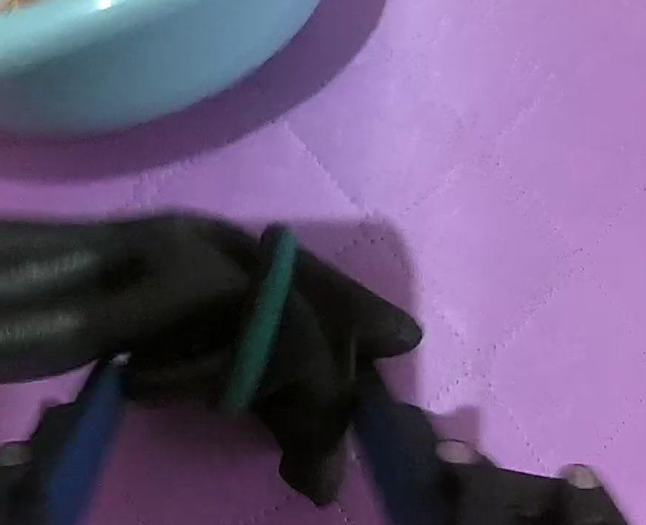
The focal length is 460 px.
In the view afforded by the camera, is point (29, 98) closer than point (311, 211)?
Yes

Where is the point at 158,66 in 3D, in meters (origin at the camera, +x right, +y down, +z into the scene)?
(-0.045, -0.056, 0.113)

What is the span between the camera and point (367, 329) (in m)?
0.116

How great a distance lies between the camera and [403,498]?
0.080 meters

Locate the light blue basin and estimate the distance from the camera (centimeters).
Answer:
(96, 82), 10.7 centimeters

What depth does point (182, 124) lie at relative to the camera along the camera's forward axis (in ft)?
0.532

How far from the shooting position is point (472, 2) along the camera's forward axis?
0.193 meters

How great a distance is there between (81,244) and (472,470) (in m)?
0.098

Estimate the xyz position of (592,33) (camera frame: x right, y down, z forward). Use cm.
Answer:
(15.6, -12.0, 19.5)

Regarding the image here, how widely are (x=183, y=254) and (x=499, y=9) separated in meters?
0.199

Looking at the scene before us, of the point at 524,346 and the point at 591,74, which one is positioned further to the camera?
the point at 591,74

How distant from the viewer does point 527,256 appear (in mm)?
155

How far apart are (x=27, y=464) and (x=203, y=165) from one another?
0.119 meters

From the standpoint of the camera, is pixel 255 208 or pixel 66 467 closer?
pixel 66 467

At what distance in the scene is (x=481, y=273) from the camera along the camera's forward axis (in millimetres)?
152

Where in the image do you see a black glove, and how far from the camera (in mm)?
(67,296), 93 mm

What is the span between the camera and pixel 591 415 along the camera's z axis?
0.138 meters

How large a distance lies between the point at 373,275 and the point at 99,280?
8.6cm

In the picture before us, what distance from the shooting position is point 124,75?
10.9cm
